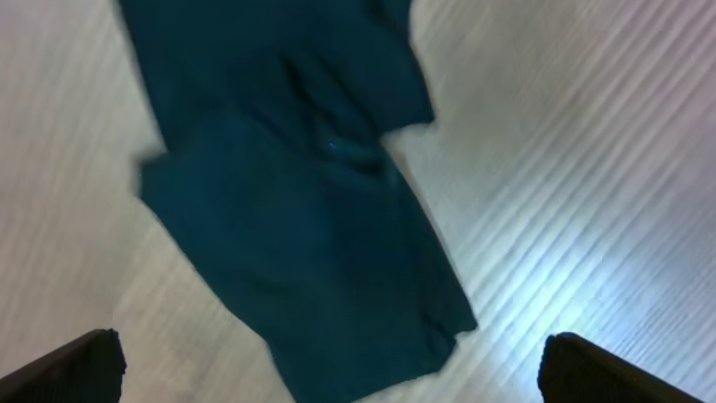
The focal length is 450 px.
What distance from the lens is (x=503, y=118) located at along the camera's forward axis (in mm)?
254

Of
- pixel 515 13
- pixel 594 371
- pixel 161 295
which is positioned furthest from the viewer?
pixel 161 295

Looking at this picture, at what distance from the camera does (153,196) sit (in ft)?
0.896

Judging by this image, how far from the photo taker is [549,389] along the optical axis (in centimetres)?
9.5

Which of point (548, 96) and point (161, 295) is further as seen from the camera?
point (161, 295)

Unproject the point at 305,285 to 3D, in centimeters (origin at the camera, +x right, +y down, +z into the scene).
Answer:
(-3.3, 5.2, 28.0)

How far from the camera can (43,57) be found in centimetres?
25.4

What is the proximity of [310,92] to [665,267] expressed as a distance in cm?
22.9

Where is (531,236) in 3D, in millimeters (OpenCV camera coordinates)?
(101, 21, 271)

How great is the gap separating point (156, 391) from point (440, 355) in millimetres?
197

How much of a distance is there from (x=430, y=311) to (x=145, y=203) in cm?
18.9

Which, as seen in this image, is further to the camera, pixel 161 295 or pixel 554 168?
pixel 161 295

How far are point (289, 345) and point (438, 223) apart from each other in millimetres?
125

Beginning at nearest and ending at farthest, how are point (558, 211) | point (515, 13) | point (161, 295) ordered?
point (515, 13) → point (558, 211) → point (161, 295)

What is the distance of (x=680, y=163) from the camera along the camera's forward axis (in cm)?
25.8

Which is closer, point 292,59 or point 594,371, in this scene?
point 594,371

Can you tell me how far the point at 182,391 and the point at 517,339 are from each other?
0.226 metres

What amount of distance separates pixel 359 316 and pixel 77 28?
0.790 ft

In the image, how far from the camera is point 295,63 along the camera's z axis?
24.8 centimetres

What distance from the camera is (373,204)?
266 millimetres

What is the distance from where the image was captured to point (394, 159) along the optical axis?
262 millimetres

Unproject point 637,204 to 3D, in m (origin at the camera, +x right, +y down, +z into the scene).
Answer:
(0.158, 0.002, 0.264)

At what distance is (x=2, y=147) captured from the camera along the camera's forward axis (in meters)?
0.269
